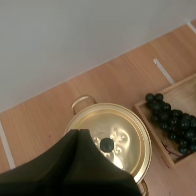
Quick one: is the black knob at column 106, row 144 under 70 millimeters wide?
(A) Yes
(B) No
A

